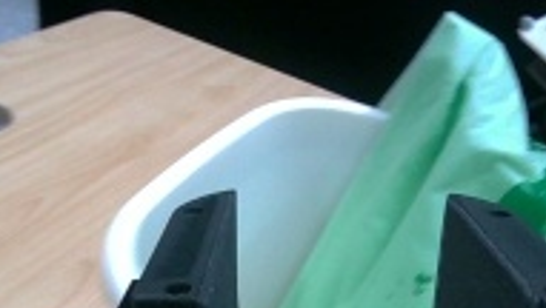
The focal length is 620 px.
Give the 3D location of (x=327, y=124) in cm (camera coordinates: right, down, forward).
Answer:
(1.8, -1.0, 21.0)

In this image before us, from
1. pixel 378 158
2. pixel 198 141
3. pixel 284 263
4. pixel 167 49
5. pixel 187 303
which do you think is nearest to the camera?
pixel 187 303

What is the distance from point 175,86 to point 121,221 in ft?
1.376

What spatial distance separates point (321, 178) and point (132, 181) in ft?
0.768

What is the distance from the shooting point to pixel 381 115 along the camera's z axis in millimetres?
205

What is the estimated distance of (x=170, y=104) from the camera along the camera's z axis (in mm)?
524

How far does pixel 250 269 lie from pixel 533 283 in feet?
0.486

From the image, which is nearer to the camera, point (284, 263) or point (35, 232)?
point (284, 263)

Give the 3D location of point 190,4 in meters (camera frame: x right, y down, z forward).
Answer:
(-0.204, -0.367, 1.593)

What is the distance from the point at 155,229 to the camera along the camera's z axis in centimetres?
15.0

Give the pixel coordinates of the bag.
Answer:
[421,209]

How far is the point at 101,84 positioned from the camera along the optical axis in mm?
533

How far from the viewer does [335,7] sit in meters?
1.412

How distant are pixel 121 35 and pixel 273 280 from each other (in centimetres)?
45.5

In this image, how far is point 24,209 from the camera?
0.380m

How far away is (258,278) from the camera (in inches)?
8.59

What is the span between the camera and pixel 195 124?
50.1cm

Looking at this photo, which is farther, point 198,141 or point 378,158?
point 198,141
